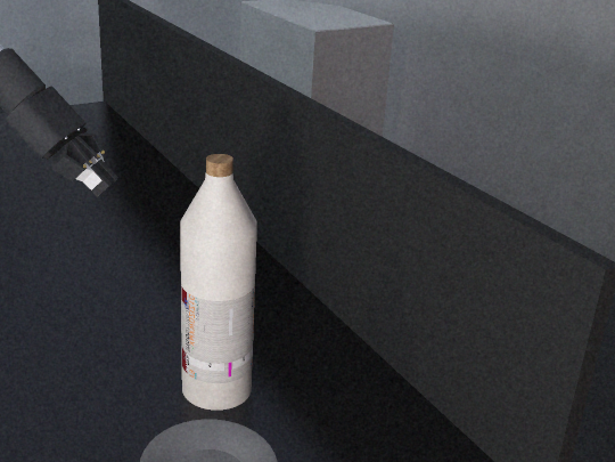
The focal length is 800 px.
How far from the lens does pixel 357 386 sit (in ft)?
3.399

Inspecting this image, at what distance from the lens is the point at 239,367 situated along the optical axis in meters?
0.958

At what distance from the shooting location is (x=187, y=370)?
964mm

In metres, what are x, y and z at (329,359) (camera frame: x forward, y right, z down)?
(1.083, 0.029, 0.172)

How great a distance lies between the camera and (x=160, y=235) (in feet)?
4.511

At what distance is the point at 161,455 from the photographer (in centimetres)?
87.7

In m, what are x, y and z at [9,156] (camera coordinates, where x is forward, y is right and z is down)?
(1.660, -0.640, -0.159)

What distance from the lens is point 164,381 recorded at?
1.013m

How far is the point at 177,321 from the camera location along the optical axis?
3.738ft

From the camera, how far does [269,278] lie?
1.265m

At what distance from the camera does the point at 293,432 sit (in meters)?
0.947

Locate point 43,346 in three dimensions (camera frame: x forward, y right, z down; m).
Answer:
(1.061, -0.359, 0.157)

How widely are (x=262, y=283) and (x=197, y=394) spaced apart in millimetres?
314
